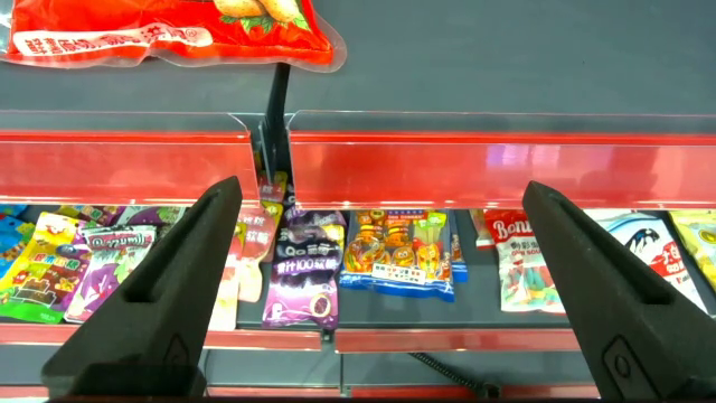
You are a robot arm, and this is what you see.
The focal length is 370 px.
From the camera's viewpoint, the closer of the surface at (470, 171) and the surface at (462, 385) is the surface at (470, 171).
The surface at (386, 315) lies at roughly 511 mm from the camera.
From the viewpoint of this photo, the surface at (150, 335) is 69 mm away.
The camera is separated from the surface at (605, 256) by 90 mm.
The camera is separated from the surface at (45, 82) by 184 mm.
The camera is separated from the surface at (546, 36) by 206 mm.
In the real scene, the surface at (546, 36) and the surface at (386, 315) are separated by 397 mm, point to point.
